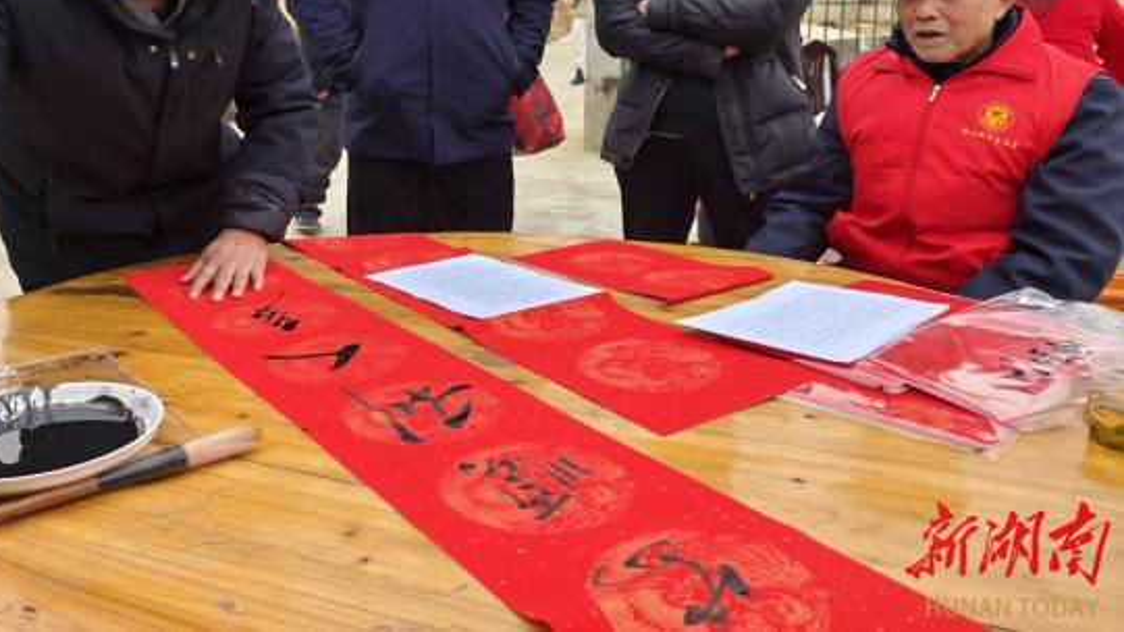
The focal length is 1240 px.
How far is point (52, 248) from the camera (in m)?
1.688
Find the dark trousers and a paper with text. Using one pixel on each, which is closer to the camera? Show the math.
Dark trousers: at (431, 196), depth ≈ 231.5 cm
Paper with text: at (819, 321), depth ≈ 139.3 cm
Depths: 139.3 < 231.5
Closer to the camera: paper with text
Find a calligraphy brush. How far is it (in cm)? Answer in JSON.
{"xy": [67, 493], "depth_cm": 99.6}
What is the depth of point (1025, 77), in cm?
172.7
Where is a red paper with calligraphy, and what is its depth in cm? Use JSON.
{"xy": [591, 344], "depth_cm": 133.4}
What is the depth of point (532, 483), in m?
1.023
